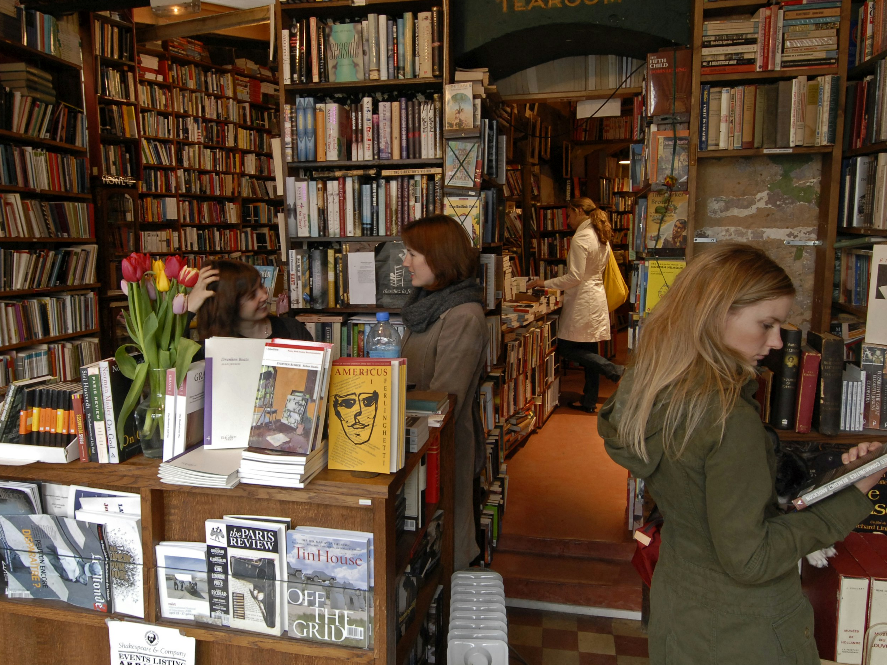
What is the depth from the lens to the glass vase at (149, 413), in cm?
156.2
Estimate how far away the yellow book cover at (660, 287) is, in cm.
296.7
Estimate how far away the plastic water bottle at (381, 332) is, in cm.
177.0
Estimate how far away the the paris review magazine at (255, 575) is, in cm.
145.1
